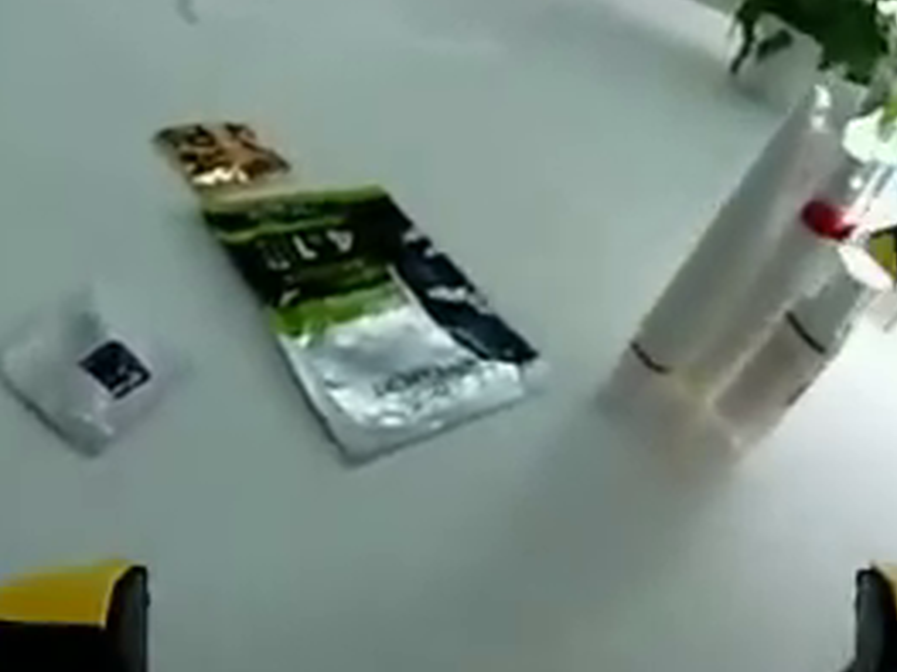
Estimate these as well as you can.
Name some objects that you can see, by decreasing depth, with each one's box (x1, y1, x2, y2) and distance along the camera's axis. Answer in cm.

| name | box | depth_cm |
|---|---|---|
| small brown packet | [157, 123, 290, 194] | 37.4 |
| white bottle | [713, 263, 877, 443] | 31.6 |
| white bottle | [628, 89, 849, 375] | 27.4 |

